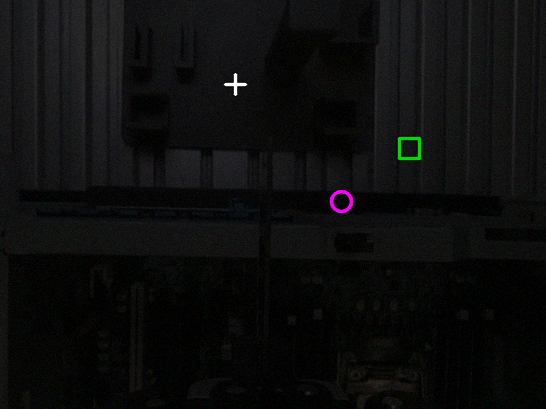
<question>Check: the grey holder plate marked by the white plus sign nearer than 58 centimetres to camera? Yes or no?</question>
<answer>Yes</answer>
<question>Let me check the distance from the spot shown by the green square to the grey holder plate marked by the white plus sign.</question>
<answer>Roughly 15.5 centimetres</answer>
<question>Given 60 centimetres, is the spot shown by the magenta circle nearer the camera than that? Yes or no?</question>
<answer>Yes</answer>
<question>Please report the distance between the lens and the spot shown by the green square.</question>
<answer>Roughly 42.5 centimetres</answer>
